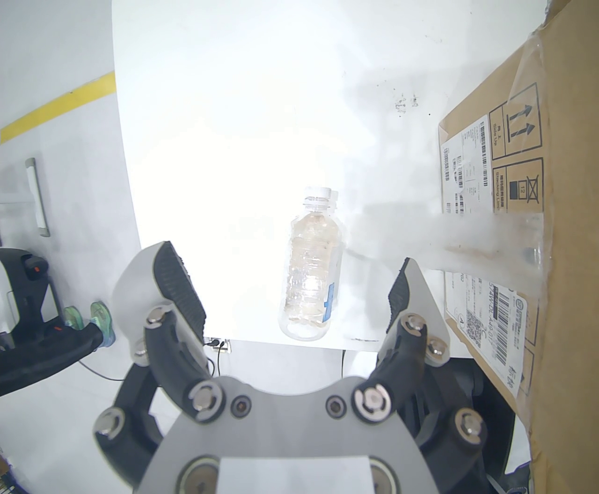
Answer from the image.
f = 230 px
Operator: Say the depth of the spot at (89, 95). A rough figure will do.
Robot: 104 centimeters
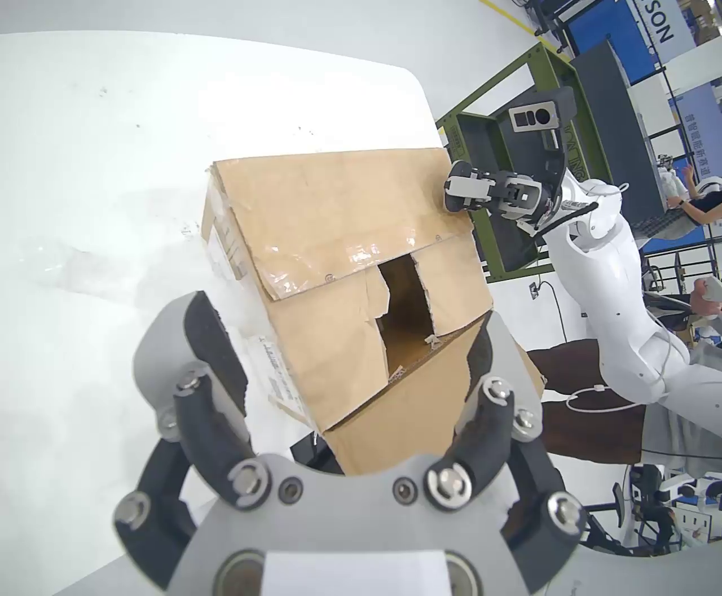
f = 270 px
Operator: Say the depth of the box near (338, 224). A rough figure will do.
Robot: 26 centimeters
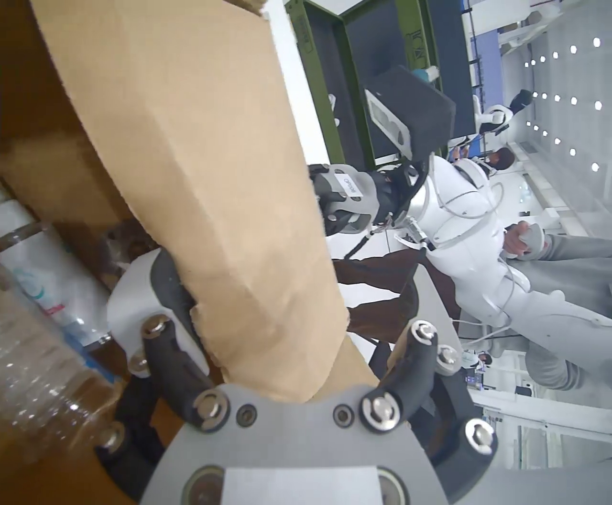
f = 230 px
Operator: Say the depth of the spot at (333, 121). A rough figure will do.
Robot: 82 centimeters
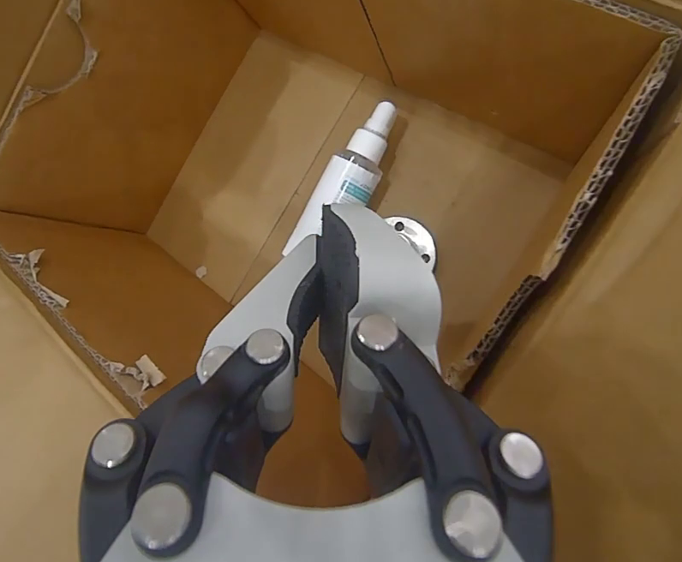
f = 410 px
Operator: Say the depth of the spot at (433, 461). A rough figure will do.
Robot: 7 centimeters
